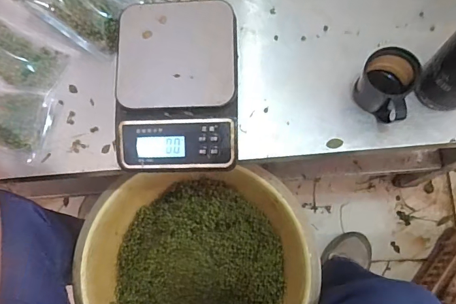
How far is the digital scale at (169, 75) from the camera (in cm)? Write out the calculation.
Opposite edges: (175, 2), (175, 169)
Actual size ~ 20.8 cm
Size in pixels = 169 - 2 = 167 px
Focal length ~ 390 px
Distance = focal length * actual size / size in pixels = 390 * 20.8 / 167 = 48.6 cm
